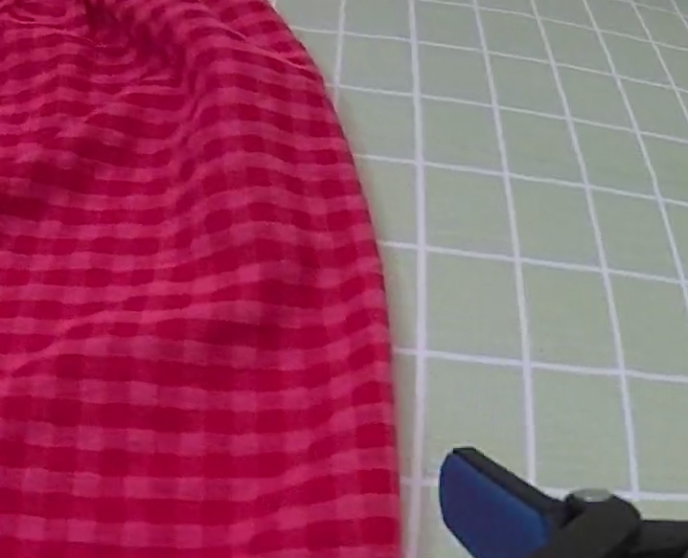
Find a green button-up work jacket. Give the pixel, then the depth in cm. No green button-up work jacket in view, so I can't say.
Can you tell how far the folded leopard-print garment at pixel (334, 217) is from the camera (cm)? I can't find the folded leopard-print garment in this picture.
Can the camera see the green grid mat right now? yes
